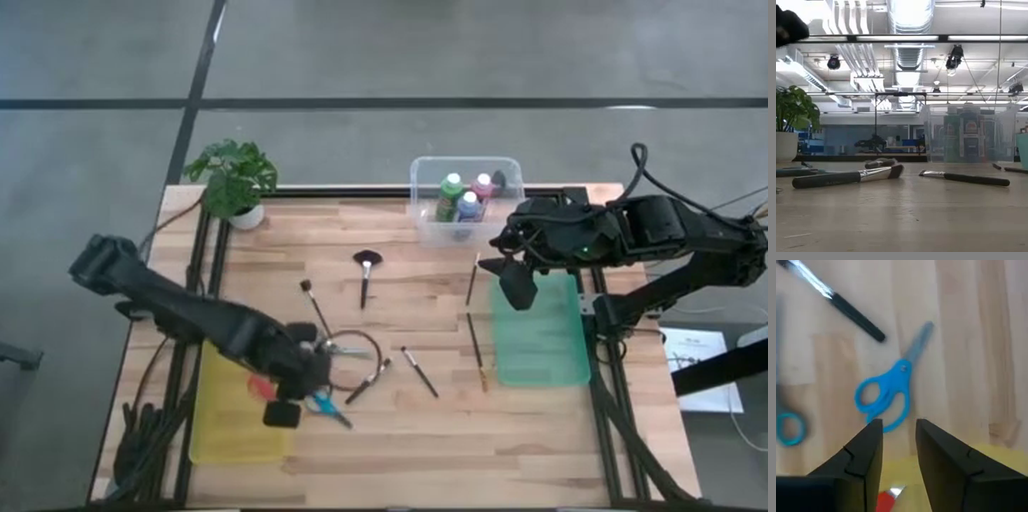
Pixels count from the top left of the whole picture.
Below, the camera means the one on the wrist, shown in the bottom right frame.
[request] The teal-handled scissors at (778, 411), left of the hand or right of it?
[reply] left
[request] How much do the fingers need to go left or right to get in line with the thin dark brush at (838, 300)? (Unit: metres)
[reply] left by 0.05
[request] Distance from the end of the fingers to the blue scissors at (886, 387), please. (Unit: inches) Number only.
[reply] 5
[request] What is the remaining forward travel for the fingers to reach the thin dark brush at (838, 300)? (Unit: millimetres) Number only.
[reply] 136
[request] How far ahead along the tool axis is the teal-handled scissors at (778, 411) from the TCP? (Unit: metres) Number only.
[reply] 0.10
